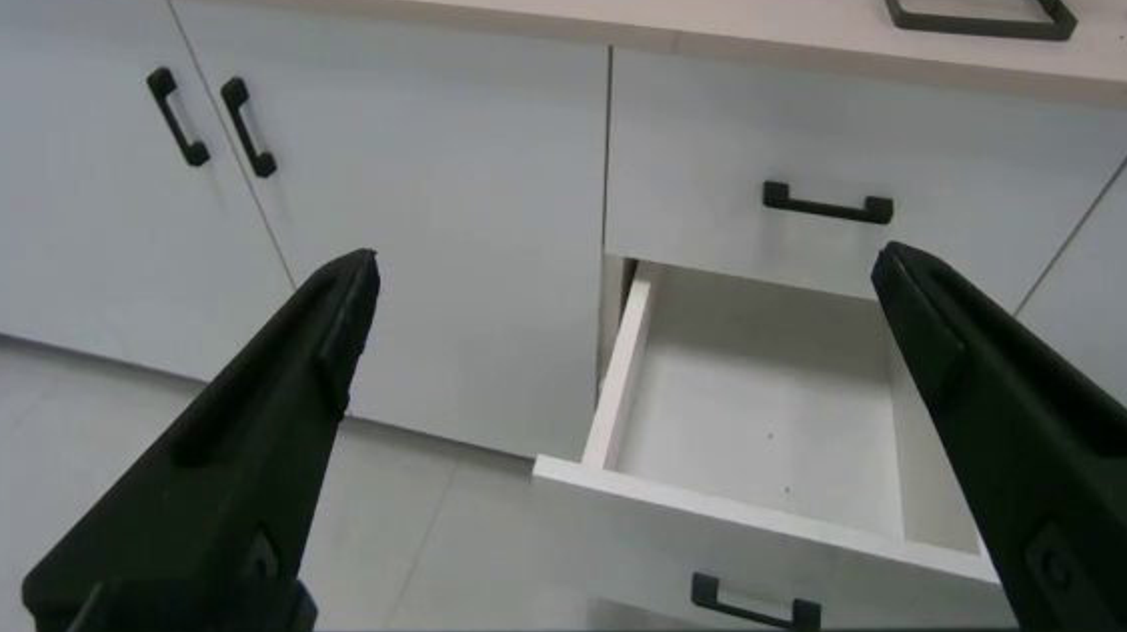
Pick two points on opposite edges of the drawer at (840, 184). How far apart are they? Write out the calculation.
Real size ≈ 36.9 cm
Edge pixels: (610, 156), (1083, 215)
Size in pixels = √((1083 − 610)² + (215 − 156)²) = 477 px
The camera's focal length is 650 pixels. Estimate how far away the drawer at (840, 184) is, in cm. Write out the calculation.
Distance from the camera = focal length × real size ÷ size in pixels = 650 × 36.9 ÷ 477 = 50.3 cm
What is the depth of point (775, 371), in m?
0.747
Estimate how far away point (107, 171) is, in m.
0.719
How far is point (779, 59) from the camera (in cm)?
44.3
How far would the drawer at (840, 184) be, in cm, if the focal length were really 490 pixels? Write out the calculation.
Distance from the camera = focal length × real size ÷ size in pixels = 490 × 36.9 ÷ 477 = 37.9 cm
